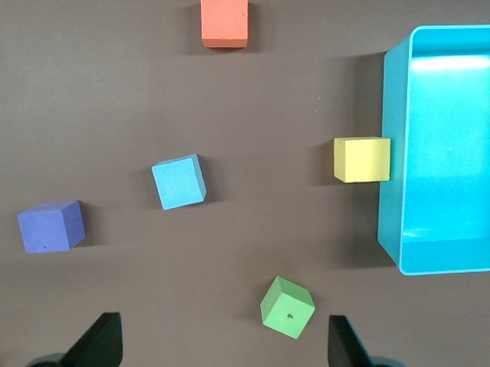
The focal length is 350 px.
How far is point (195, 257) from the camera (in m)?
0.57
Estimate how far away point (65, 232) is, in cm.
49.1
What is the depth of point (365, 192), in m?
0.56
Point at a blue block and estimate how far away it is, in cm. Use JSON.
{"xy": [52, 227], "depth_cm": 48.6}
